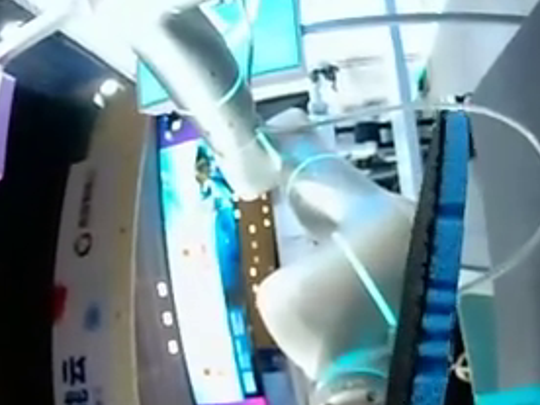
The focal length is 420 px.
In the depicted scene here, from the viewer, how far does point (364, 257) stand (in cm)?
32.4

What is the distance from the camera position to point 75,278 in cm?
515.1

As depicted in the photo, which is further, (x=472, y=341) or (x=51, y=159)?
(x=51, y=159)

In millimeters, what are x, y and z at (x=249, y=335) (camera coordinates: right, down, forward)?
(-355, 2001, 6142)

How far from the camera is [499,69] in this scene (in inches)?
27.73

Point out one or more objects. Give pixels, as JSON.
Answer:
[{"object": "insole", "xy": [419, 343]}]

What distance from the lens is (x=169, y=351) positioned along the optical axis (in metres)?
6.074

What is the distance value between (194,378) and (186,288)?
145.7 centimetres

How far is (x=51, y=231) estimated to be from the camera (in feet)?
17.225

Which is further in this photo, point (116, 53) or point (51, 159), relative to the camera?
point (51, 159)

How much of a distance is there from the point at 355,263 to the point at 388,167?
9.659ft

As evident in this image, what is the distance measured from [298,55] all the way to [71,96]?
4678 mm

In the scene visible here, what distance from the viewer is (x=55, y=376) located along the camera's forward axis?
4.774 meters

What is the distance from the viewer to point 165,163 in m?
6.751

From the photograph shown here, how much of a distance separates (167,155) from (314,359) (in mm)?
6681

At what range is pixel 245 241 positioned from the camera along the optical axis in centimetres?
631.1

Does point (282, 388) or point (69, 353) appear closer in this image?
point (69, 353)

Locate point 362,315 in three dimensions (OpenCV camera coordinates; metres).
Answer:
(0.074, 0.090, 0.315)
